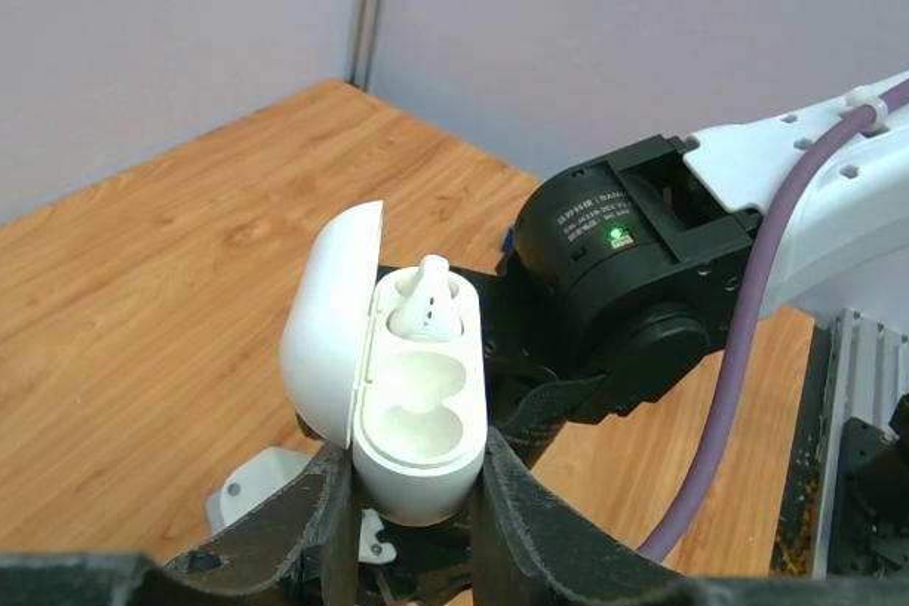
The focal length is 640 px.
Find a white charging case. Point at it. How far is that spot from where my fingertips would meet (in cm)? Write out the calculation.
Where the fingertips would meet: pixel (419, 436), depth ≈ 14.9 cm
White charging case: pixel (384, 391), depth ≈ 11.6 cm
Ahead = object depth - fingertip depth = 11.6 - 14.9 = -3.3 cm
Right of the fingertips ≈ -0.6 cm
Down from the fingertips ≈ -1.2 cm
Straight-line distance = sqrt(ahead^2 + right^2 + down^2) = sqrt((-3.3)^2 + (-0.6)^2 + (-1.2)^2) = 3.6 cm
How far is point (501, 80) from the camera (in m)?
0.843
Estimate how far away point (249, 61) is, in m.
0.745
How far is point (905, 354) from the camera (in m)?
0.745
